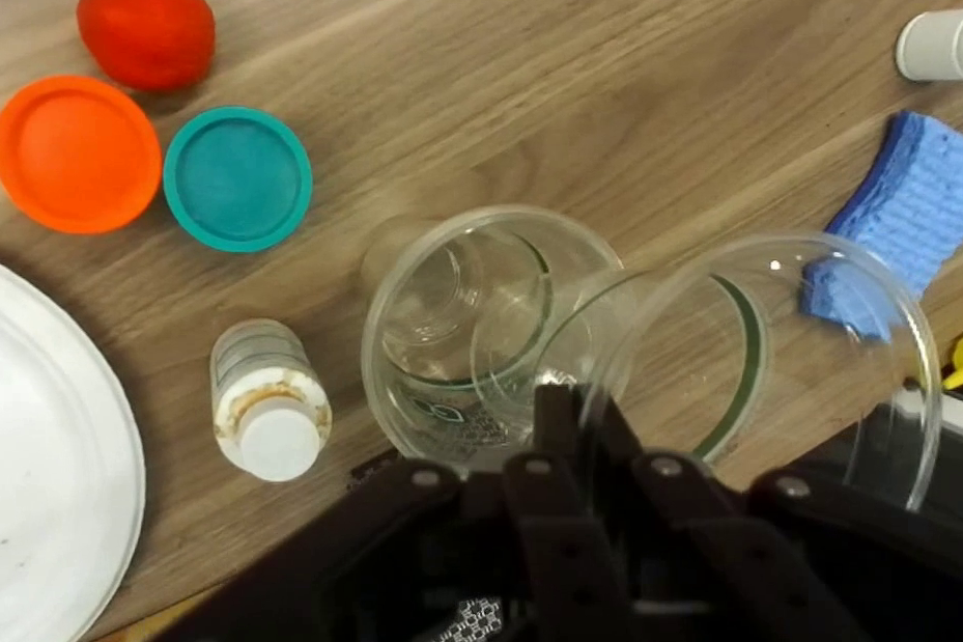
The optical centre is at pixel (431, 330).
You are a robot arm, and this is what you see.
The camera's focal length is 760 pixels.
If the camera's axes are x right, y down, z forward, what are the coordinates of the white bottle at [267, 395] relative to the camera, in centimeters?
(-5.7, 2.3, 26.7)
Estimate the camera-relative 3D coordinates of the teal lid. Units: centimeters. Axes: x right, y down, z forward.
(-6.9, -6.0, 26.8)
